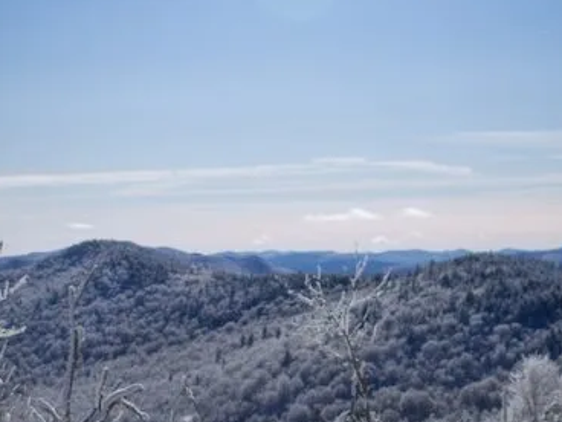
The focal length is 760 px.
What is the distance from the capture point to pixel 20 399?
67.1 feet

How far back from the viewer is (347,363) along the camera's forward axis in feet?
49.8

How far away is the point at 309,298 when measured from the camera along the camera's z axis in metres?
15.7

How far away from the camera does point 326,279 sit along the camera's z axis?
1954 centimetres
